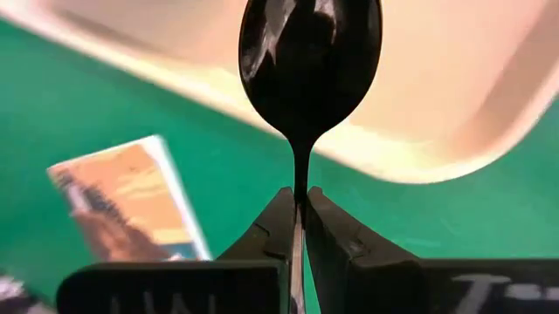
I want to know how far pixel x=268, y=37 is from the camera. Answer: Roughly 0.087 m from the viewpoint.
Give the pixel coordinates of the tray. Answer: x=454, y=97
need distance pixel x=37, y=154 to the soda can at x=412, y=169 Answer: I can't answer that: there isn't a soda can in the photo.
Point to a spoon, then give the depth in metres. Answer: x=310, y=64, 0.089 m
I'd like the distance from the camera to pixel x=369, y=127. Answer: The depth is 0.213 m.
